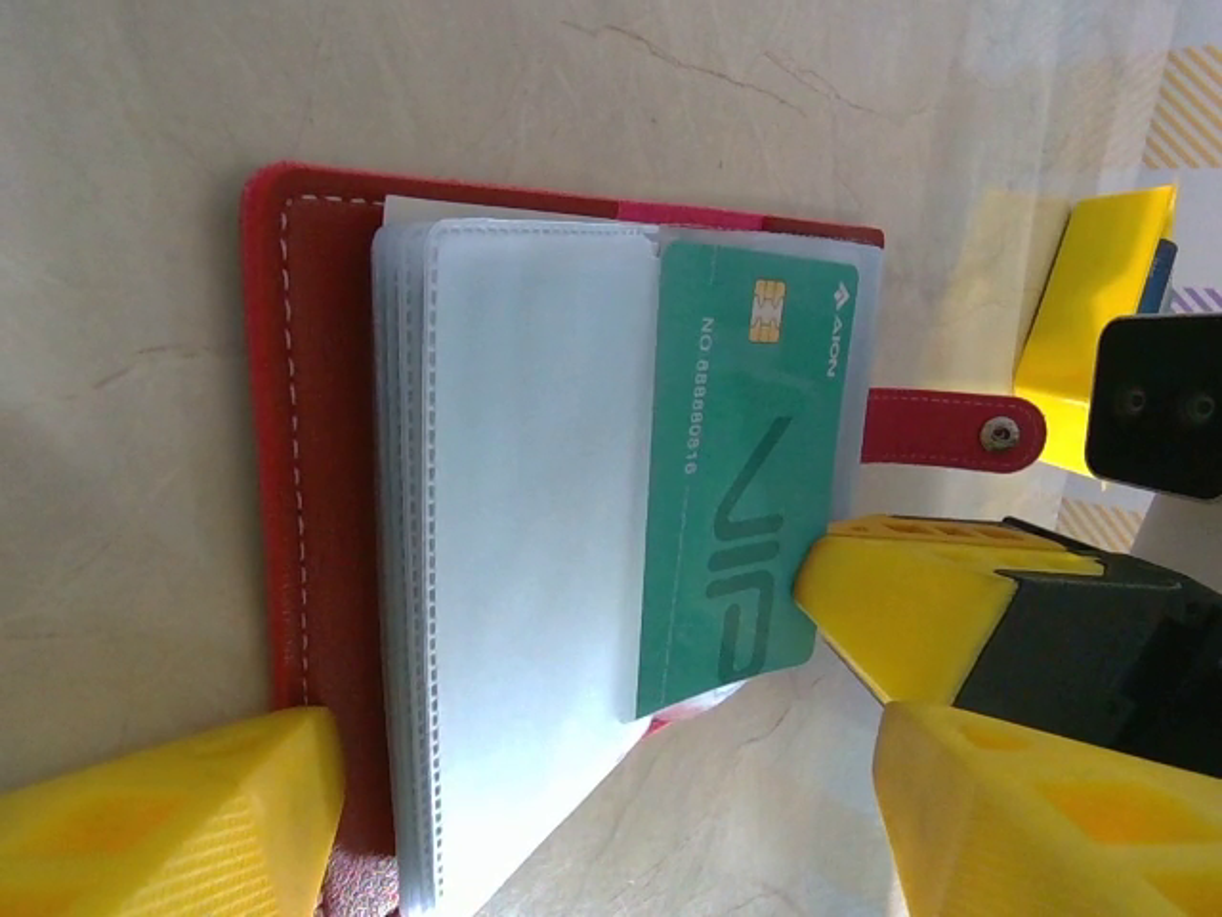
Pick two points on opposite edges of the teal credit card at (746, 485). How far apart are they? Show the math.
Physical size ≈ 8.3 cm
Edges: (736, 680), (760, 253)
Apparent size = √((760 − 736)² + (680 − 253)²) = 428 px
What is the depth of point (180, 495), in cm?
7.7
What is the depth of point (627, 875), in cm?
16.6
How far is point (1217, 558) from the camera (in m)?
0.167
